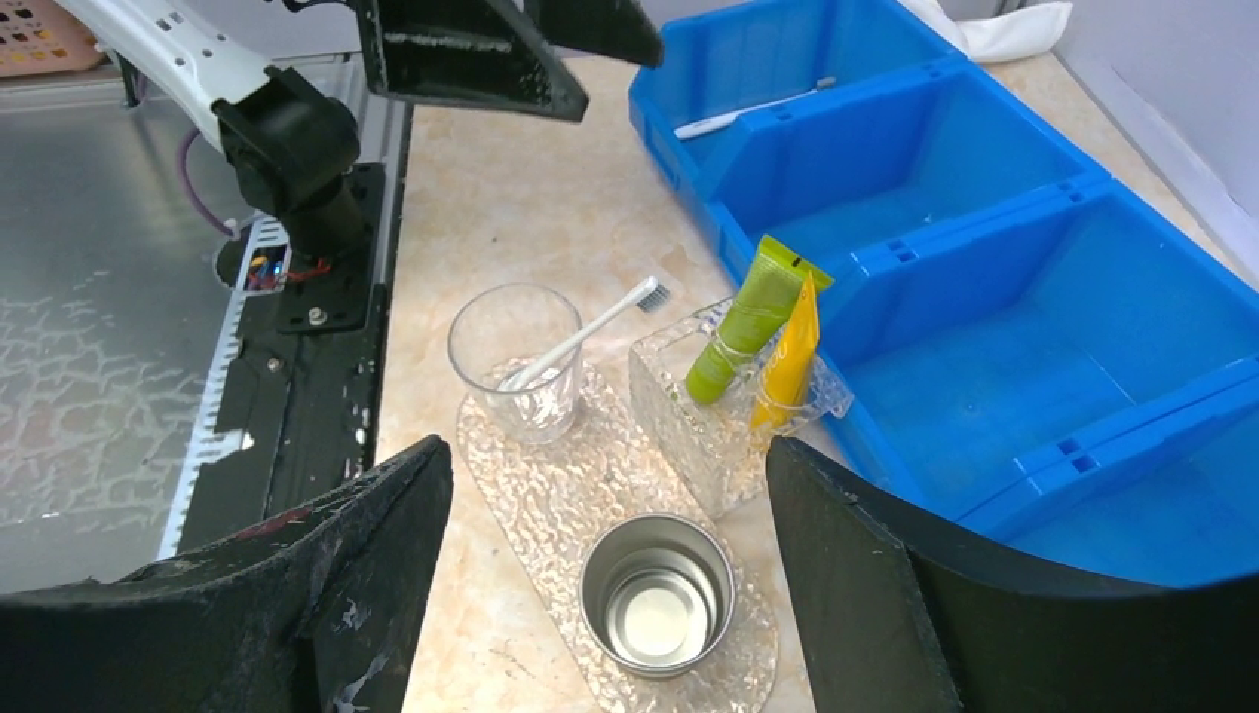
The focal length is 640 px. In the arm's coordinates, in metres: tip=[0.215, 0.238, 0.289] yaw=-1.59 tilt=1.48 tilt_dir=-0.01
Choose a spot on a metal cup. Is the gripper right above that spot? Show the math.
Metal cup: pixel (658, 572)
Going straight down, the gripper lands at: (620, 654)
Error right in the picture ≈ 0.020 m
Error up in the picture ≈ 0.040 m
Picture right, in the arm's axes = (cos(yaw), sin(yaw)) = (cos(-1.59), sin(-1.59)) = (-0.019, -1.000)
Picture up, in the arm's axes = (-sin(yaw), cos(yaw)) = (1.000, -0.019)
Move = error right × picture right + error up × picture up = 0.020 × (-0.019, -1.000) + 0.040 × (1.000, -0.019) = (0.040, -0.021) m
Target = tip + move = (0.215, 0.238) + (0.040, -0.021) = (0.255, 0.217) m
Length of the move = √(0.040² + (-0.021)²) = 0.045 m
Lined up (within 0.02 m)? 0.045 ≥ 0.02, so no
